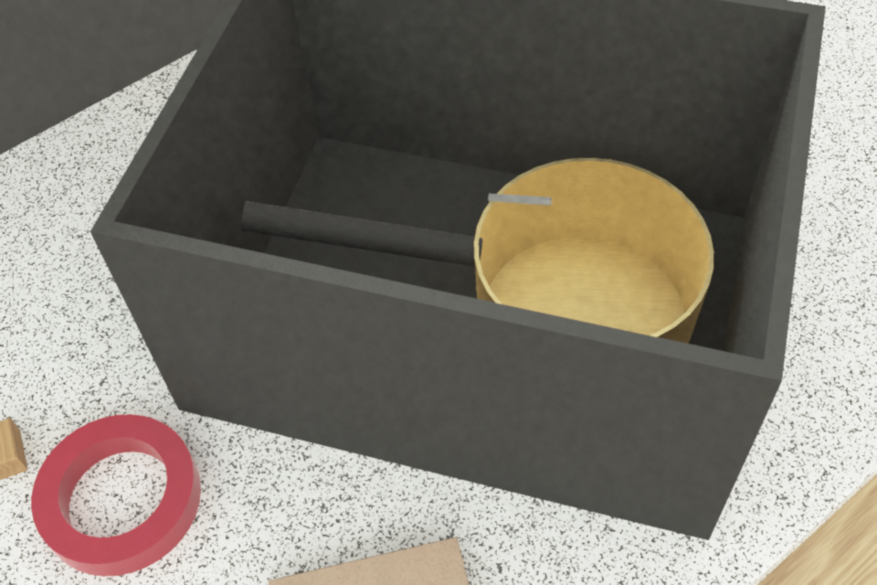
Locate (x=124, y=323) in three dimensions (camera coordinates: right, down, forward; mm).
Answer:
(-253, 25, 852)

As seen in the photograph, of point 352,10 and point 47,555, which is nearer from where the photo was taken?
point 47,555

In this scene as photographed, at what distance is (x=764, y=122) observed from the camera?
797mm

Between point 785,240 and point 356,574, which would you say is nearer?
point 785,240

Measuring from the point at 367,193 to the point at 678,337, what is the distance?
313mm

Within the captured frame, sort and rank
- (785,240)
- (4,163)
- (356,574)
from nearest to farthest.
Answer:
(785,240)
(356,574)
(4,163)

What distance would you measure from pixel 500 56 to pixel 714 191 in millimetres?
213

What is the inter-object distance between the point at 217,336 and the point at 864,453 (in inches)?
18.33

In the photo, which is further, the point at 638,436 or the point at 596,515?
the point at 596,515

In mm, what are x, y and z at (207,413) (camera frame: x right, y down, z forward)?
(-173, 91, 795)

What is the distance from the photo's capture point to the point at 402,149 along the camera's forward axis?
93.8cm

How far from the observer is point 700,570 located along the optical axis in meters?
0.719

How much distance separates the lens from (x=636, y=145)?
33.61 inches

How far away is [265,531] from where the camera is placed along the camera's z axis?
746 millimetres

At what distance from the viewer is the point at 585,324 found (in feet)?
1.885

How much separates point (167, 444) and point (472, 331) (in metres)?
0.285

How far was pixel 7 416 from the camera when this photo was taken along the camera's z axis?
807 mm

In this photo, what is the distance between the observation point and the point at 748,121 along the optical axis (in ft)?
2.623

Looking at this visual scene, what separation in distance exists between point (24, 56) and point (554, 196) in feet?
1.555

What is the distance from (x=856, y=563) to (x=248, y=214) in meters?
1.270

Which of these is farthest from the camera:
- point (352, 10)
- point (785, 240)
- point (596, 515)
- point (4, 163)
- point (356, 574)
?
point (4, 163)

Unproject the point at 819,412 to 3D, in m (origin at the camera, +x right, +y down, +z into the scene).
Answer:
(0.282, 0.089, 0.784)

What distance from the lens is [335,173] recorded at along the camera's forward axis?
931mm
